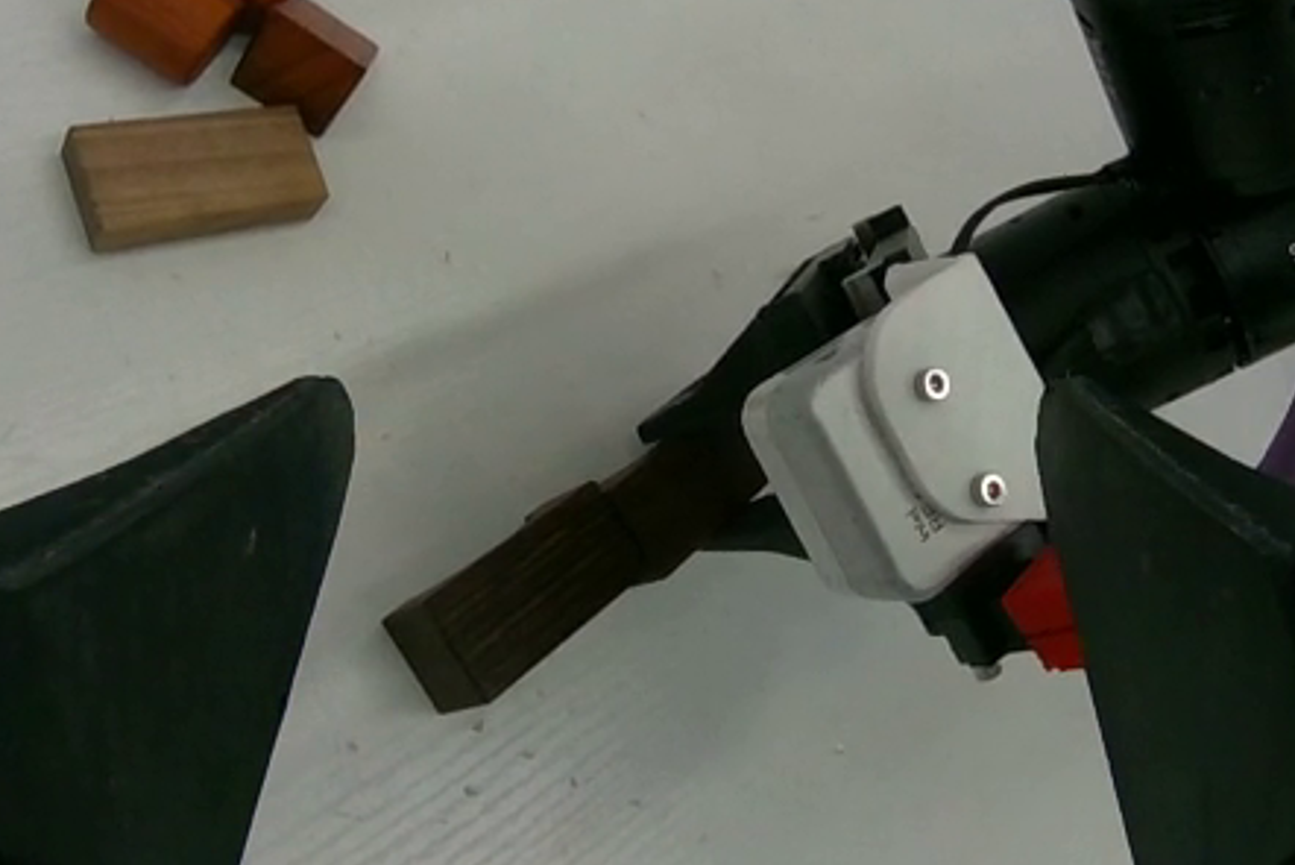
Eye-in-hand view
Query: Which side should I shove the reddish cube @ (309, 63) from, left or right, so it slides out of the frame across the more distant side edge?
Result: Left
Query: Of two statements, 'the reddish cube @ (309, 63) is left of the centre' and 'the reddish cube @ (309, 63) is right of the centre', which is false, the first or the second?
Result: The second
